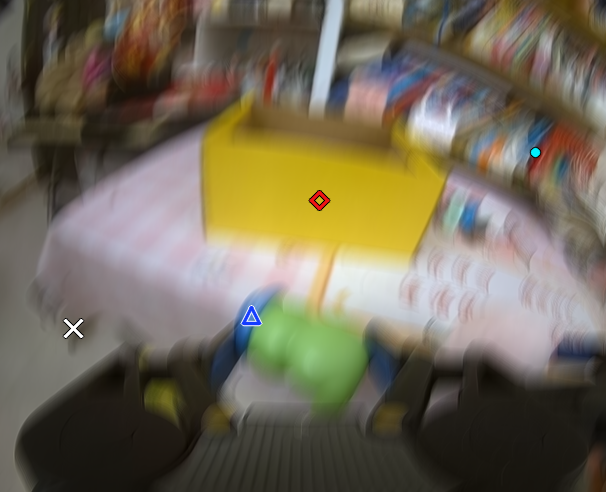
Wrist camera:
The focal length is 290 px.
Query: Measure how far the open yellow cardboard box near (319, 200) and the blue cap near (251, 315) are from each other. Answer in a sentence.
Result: That's roughly 17.2 cm.
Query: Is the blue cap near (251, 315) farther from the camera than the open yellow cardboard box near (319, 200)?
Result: No.
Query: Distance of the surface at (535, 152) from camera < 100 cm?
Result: Yes.
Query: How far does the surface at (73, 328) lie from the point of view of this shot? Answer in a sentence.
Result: I'd estimate 85.6 cm.
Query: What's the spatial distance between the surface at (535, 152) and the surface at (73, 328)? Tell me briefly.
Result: Estimated: 169.1 cm.
